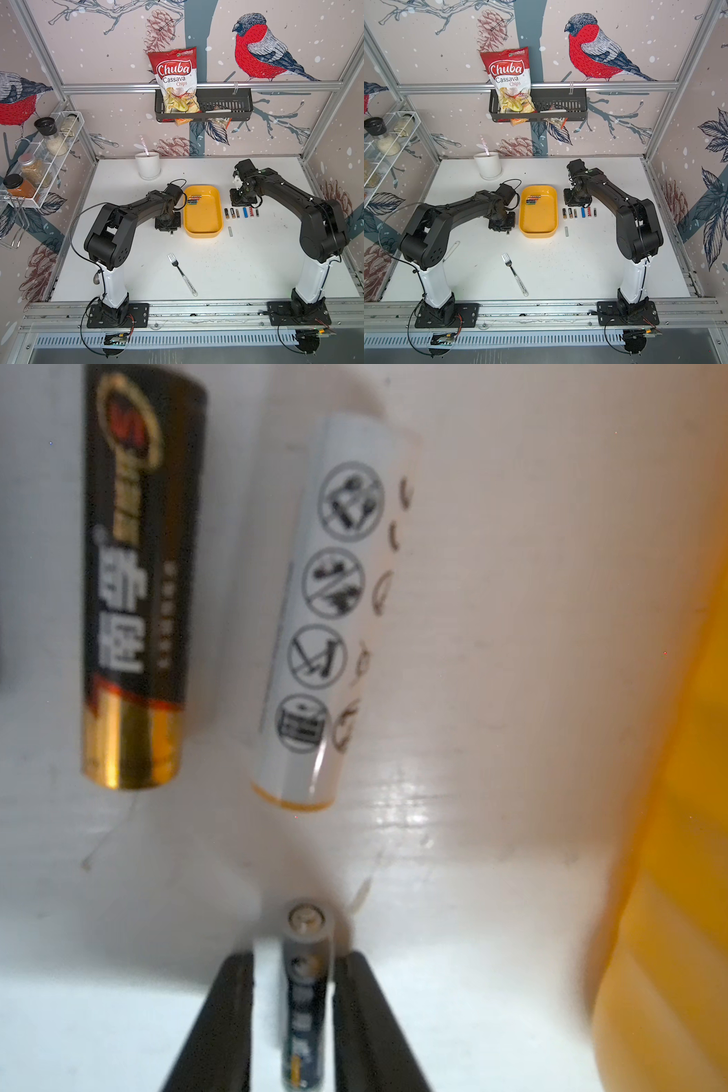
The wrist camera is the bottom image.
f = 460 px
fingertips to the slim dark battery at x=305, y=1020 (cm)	0.9
